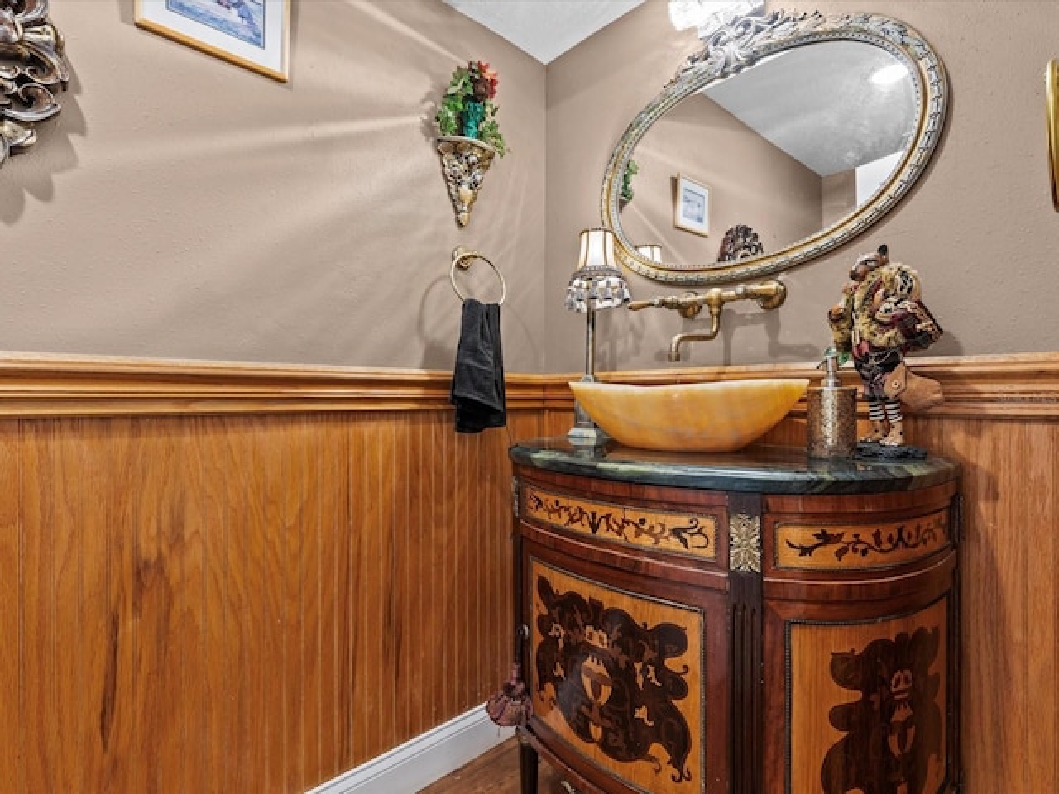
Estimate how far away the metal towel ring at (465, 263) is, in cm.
159.1
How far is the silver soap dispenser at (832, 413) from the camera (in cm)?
97.5
